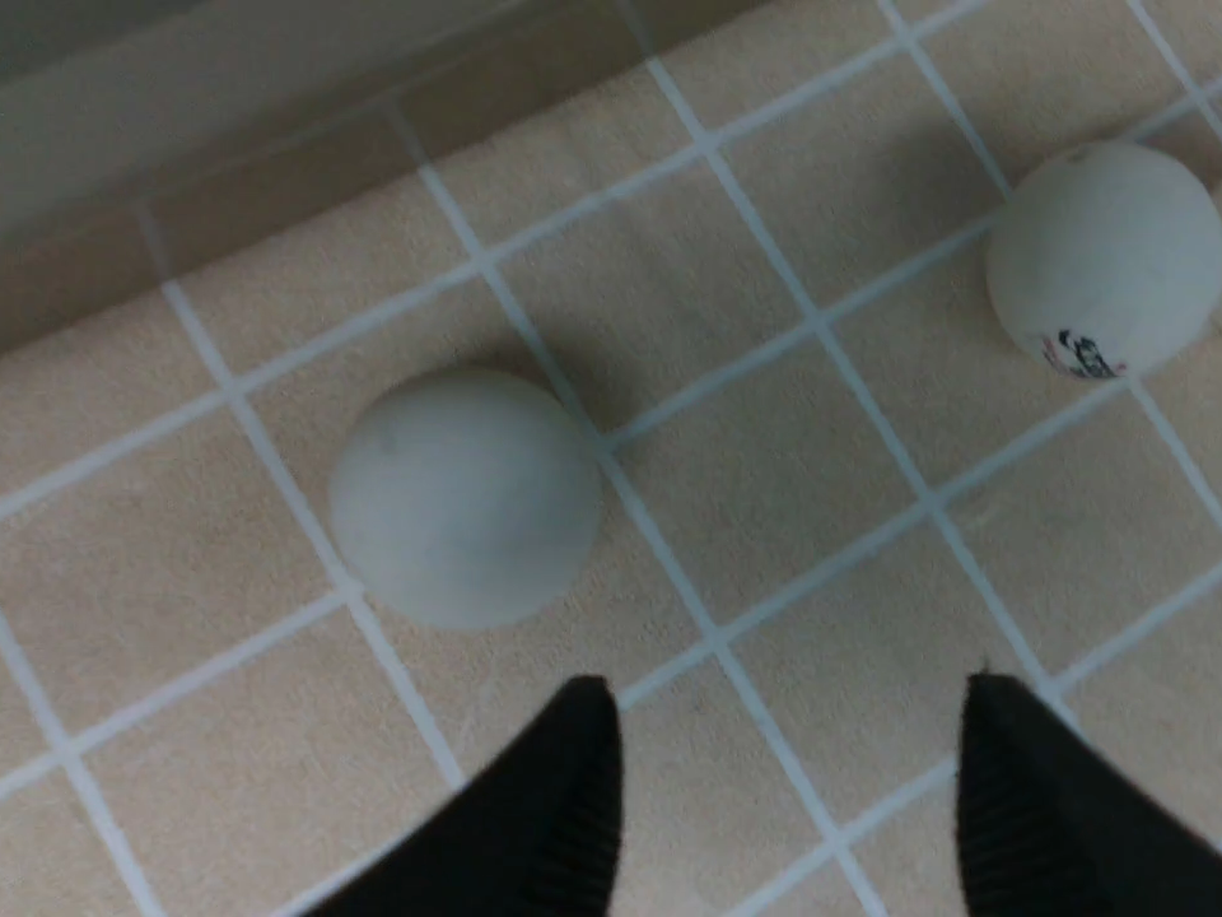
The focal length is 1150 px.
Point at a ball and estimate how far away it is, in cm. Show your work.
Pixel: (465, 492)
Opposite edges: (344, 445), (588, 553)
Apparent size = √((588 - 344)² + (553 - 445)²) = 267 px
Real size ≈ 3.7 cm
Distance = focal length × real size / apparent size = 1150 × 3.7 / 267 = 15.9 cm
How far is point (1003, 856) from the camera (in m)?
0.100
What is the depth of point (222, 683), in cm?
17.9
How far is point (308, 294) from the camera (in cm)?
19.2
